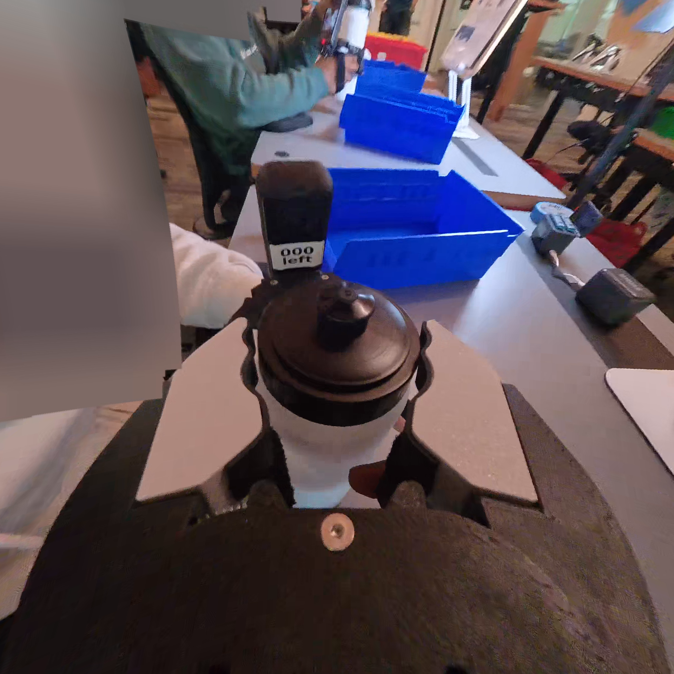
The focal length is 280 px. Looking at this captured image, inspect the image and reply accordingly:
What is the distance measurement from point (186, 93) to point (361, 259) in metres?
0.740

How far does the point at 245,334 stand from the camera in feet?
0.378

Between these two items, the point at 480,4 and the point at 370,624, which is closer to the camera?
the point at 370,624

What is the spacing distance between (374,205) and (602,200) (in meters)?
2.440

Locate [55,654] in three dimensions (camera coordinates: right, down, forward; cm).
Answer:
(-4.0, 4.5, 4.0)

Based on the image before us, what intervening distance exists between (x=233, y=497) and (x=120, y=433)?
0.033m

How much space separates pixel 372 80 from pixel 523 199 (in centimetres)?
73.8

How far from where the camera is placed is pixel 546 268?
547 mm

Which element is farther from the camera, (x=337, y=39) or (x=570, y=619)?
(x=337, y=39)

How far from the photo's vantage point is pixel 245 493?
7.1 cm

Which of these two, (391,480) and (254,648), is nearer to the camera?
(254,648)

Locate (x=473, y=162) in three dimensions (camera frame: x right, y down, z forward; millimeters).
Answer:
(378, -485, 784)

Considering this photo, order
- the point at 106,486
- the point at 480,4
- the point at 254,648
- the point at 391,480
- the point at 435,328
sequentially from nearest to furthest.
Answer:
the point at 254,648 → the point at 106,486 → the point at 435,328 → the point at 391,480 → the point at 480,4

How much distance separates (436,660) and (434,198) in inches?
25.13

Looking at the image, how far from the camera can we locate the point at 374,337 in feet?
0.356

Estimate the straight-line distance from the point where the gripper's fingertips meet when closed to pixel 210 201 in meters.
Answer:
1.112

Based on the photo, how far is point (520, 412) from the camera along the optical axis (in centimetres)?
8.0

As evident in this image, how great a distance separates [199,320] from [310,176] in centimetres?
24.0

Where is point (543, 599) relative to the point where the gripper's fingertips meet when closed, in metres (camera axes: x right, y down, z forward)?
(0.033, 0.048, -0.102)

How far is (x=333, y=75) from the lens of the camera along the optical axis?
30.02 inches

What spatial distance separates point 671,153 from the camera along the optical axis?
131.7 cm

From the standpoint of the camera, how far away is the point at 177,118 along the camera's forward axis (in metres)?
2.846

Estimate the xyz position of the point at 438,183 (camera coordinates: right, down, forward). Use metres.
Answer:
(0.196, -0.295, 0.543)

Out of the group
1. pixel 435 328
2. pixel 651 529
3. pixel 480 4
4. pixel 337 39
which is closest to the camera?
pixel 435 328

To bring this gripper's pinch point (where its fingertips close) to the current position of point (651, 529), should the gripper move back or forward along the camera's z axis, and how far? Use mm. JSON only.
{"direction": "forward", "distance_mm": 129}

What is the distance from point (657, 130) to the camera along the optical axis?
155.3 cm

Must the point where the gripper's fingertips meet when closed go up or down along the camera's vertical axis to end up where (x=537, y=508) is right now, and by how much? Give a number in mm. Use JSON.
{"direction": "down", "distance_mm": 43}
